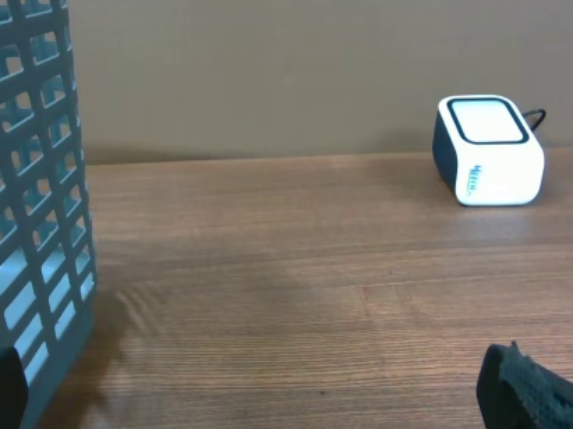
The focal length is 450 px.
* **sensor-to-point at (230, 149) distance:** 24.8 inches
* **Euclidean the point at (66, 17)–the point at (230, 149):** 15.5 inches
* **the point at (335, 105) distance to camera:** 23.9 inches
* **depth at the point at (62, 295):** 10.6 inches
